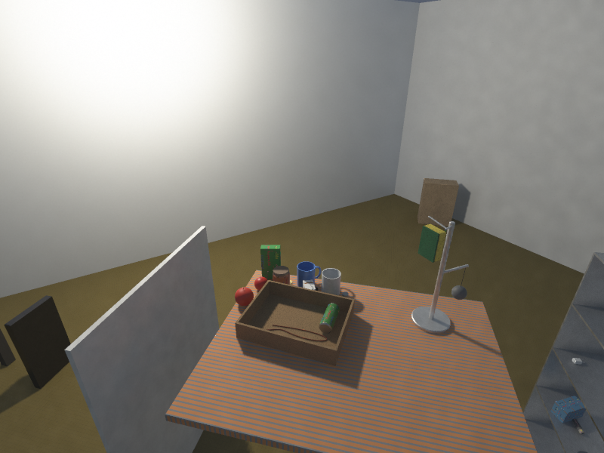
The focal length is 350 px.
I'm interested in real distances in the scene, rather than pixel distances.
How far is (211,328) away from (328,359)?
3.094 feet

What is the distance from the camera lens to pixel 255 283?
159.9 cm

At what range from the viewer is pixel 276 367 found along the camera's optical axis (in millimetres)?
1227

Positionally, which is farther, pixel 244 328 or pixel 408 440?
pixel 244 328

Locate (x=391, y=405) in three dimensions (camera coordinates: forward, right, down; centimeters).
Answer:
(109.5, 28.4, 56.8)

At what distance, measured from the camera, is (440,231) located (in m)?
1.12

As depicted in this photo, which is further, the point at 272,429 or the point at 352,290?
the point at 352,290

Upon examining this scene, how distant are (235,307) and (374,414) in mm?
715

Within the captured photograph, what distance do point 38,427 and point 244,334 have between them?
5.380 feet

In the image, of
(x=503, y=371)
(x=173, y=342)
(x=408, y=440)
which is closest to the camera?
(x=408, y=440)

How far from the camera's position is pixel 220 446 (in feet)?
6.24

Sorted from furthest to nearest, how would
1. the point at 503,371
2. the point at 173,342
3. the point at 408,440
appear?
the point at 173,342 → the point at 503,371 → the point at 408,440

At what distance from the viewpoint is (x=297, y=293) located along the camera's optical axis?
153.4cm

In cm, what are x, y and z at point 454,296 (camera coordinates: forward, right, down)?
(136.9, 60.6, 27.7)

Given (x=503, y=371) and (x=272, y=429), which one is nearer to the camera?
(x=272, y=429)

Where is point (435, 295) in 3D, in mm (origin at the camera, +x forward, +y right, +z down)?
(1379, 532, 276)

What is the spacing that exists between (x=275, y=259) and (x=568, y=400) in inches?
64.87

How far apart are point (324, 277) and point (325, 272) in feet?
0.21

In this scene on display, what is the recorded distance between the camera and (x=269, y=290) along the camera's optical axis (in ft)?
5.19

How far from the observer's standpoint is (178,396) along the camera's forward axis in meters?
1.12

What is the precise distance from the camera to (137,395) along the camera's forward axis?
1349 millimetres

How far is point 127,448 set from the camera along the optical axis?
132.1 centimetres

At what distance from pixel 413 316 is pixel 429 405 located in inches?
15.91
